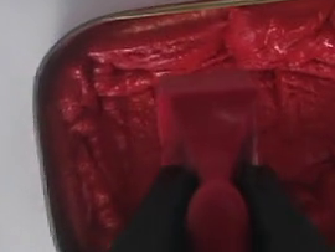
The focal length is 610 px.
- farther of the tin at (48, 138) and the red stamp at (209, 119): The tin.
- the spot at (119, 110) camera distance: 19 centimetres.
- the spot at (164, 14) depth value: 17 centimetres.
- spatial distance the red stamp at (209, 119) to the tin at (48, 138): 7 centimetres.
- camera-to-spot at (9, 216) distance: 20 centimetres.
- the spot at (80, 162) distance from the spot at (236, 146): 8 centimetres.
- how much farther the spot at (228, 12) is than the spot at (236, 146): 6 centimetres.
